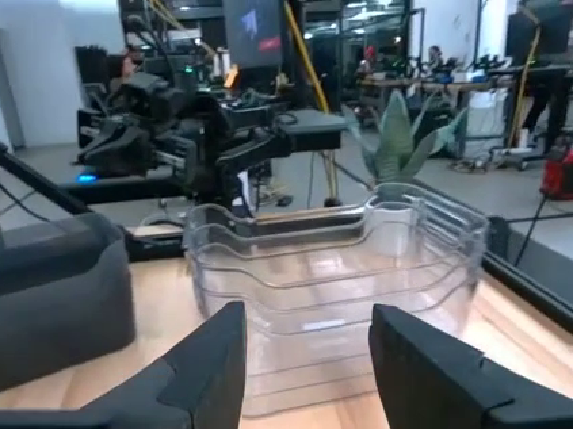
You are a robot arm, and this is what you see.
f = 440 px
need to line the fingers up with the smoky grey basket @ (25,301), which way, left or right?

left

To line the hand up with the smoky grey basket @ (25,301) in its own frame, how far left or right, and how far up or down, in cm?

24.6 cm to the left; 14.4 cm down

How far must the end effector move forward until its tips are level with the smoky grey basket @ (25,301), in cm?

roughly 27.3 cm

